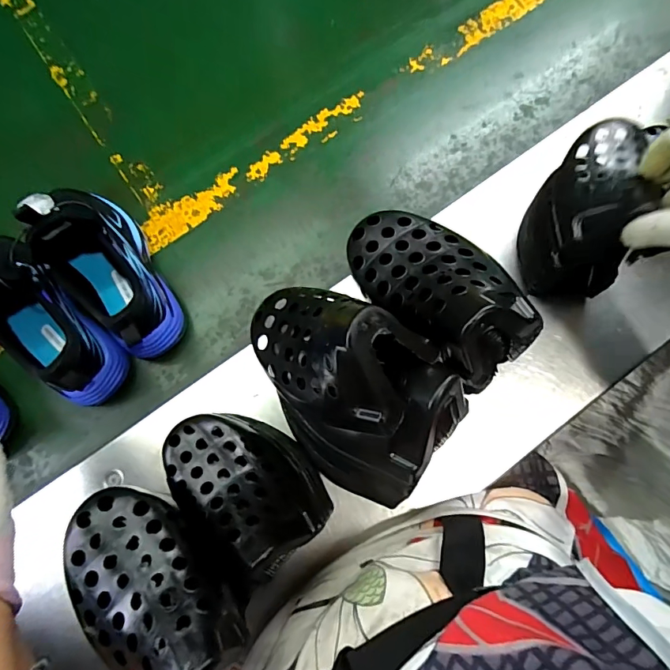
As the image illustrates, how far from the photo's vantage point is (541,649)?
0.181m

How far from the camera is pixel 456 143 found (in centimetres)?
51.0

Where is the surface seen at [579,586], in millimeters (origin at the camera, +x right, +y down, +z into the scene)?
(129, 133, 233)

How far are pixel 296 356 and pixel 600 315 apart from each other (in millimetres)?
327

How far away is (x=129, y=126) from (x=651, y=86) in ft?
2.003

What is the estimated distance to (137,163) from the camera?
0.520 metres

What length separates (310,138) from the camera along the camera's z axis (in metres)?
0.517

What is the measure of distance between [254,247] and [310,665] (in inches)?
14.73

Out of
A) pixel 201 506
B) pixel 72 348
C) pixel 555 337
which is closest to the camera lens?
pixel 201 506

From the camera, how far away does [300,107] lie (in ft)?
1.731

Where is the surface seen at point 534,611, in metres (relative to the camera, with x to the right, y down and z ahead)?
(0.100, 0.138, 0.220)

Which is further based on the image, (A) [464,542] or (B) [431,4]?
(B) [431,4]

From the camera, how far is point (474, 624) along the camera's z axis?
21.6 centimetres

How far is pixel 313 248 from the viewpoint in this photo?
0.483 m

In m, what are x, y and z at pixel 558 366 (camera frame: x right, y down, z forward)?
(0.213, 0.030, 0.421)

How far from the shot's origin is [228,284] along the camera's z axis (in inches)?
18.69

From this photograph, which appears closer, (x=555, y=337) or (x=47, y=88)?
(x=555, y=337)

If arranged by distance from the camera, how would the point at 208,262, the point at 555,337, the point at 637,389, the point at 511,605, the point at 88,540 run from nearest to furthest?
the point at 511,605
the point at 88,540
the point at 555,337
the point at 208,262
the point at 637,389

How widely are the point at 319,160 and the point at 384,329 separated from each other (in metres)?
0.352

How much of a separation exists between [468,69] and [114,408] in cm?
56.4

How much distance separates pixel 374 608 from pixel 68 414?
35.6 cm

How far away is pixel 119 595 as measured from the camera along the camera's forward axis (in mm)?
249

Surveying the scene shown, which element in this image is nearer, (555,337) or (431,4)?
(555,337)
